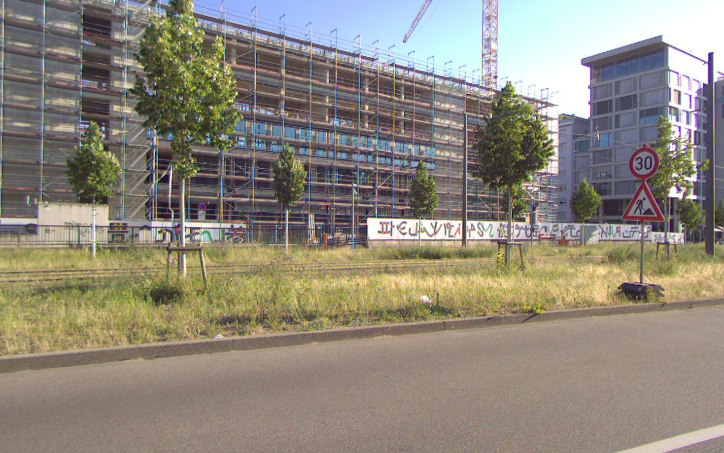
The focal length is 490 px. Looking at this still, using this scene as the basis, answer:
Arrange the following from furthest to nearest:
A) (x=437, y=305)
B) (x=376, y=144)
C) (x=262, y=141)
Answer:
(x=376, y=144) → (x=262, y=141) → (x=437, y=305)

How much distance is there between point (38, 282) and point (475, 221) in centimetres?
5029

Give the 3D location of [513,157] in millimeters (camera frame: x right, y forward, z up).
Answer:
(4512, 14855, 1995)

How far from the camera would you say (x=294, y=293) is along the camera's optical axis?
9.59 meters

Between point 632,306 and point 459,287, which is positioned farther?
point 459,287

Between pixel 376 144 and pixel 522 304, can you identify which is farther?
pixel 376 144

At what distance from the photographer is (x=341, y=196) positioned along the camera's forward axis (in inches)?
2130

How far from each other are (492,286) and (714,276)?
6.30 metres

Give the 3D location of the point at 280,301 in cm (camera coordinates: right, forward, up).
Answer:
(-140, 818, -123)

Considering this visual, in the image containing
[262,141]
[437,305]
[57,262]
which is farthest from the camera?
[262,141]

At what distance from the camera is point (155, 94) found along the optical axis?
333 inches

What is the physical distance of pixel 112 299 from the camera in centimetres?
790

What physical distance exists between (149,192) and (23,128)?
10.3 metres

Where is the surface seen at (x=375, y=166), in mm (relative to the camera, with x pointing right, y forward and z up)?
(1479, 56232, 6650)

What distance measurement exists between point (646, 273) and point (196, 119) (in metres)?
11.5

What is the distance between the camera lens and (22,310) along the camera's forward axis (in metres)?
6.88

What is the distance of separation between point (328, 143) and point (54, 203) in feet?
89.6

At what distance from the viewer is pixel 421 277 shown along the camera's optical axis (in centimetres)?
1362

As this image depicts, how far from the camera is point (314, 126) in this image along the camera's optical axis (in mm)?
52033

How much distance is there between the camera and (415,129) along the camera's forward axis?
2555 inches

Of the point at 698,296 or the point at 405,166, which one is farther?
the point at 405,166

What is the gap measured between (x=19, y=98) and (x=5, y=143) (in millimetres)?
3562

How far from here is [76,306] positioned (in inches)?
281
